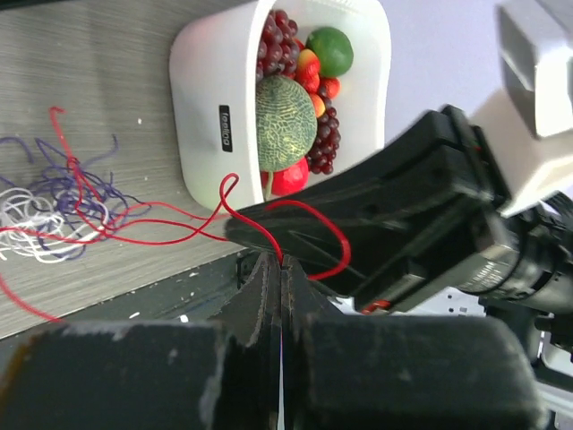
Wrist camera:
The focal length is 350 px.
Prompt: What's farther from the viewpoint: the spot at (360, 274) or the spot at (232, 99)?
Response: The spot at (232, 99).

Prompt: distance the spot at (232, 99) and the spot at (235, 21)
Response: 70 mm.

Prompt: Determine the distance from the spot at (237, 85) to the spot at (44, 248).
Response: 231 mm.

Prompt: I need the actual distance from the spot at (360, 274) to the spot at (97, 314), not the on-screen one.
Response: 313 mm.

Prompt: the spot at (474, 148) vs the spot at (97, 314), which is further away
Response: The spot at (97, 314).

